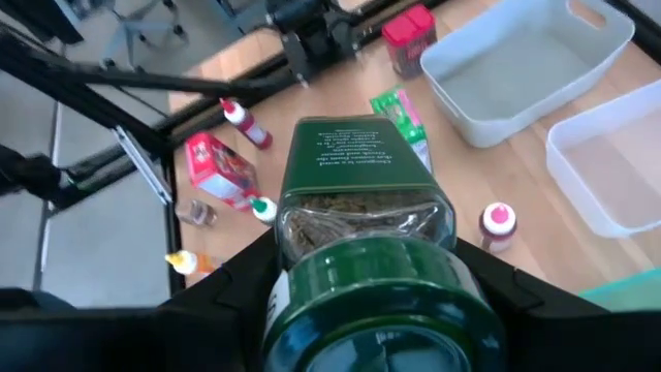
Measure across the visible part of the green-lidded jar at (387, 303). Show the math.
Real size ≈ 3.7 cm
Endpoints: (269, 303), (486, 303)
Size in the image = 486 − 269 = 217 px
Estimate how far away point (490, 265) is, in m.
0.076
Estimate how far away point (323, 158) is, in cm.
9.6
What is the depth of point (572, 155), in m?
0.400
